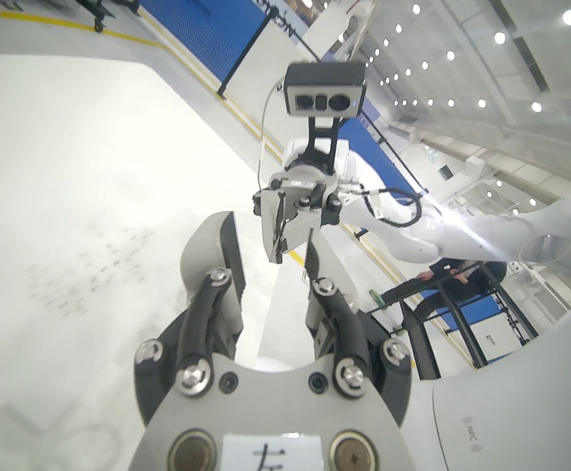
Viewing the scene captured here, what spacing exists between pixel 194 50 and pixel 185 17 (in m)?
0.365

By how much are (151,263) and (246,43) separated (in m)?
3.286

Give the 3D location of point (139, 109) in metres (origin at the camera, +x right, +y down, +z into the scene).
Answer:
(-0.285, -0.261, 0.423)

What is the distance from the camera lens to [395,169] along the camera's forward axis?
3074mm

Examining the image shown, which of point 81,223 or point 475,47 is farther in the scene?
point 475,47

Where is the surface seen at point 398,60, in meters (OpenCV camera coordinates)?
(3.266, -4.732, 5.432)

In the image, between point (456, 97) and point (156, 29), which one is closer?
point (156, 29)

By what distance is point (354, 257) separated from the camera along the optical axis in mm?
3322

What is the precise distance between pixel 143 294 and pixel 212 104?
9.723ft

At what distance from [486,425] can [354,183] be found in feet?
1.146

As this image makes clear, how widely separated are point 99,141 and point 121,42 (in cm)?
255.5

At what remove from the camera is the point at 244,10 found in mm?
2310

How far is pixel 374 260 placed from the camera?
3.988m

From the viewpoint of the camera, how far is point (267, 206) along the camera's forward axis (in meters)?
0.173

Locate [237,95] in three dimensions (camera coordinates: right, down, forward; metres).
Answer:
(-0.564, -1.950, 2.896)

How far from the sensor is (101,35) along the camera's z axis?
1.654 metres

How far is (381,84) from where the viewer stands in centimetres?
596.5

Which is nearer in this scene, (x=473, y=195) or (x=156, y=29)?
(x=156, y=29)

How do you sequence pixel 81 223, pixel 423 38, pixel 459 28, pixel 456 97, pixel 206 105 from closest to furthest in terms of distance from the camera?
pixel 81 223 → pixel 206 105 → pixel 459 28 → pixel 423 38 → pixel 456 97

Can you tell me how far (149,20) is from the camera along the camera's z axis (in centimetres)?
250.4

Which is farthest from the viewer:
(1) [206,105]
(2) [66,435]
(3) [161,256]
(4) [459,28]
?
(4) [459,28]

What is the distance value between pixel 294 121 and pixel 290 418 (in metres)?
3.355

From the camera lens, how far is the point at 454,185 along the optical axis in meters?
5.341
